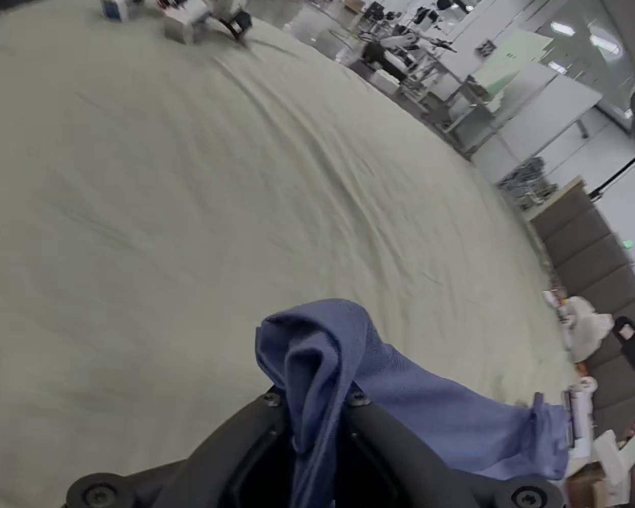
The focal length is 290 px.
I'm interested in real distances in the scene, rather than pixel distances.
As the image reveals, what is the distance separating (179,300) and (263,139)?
25.6 centimetres

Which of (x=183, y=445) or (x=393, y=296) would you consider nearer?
(x=183, y=445)

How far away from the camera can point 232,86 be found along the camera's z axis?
0.408m

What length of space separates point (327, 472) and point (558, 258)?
142.9 cm

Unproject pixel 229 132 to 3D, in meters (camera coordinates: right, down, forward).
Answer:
(-0.113, -0.157, 0.340)

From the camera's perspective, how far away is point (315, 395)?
90 millimetres

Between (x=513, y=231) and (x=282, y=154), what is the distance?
925 millimetres

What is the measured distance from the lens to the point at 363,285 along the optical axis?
0.319 metres

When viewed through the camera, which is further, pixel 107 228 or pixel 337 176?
pixel 337 176

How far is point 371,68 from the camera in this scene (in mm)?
3350

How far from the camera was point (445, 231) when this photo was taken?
0.529 metres

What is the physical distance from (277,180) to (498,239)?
2.274ft

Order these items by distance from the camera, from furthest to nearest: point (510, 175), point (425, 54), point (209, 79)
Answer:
1. point (425, 54)
2. point (510, 175)
3. point (209, 79)

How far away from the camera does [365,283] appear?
0.324 m

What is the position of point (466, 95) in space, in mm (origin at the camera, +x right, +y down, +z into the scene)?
(2164, -2310, 3416)

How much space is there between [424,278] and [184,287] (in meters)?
0.320

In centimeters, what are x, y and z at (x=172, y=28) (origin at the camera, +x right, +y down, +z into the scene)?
(-27.8, -43.4, 39.3)

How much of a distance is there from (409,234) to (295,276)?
241mm

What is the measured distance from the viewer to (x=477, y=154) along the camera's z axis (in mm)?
3158

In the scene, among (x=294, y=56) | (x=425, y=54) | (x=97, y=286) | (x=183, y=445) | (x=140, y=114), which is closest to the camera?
(x=183, y=445)

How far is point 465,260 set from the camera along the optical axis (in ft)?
1.680

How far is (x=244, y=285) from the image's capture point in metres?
0.242

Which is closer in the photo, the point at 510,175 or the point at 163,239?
the point at 163,239
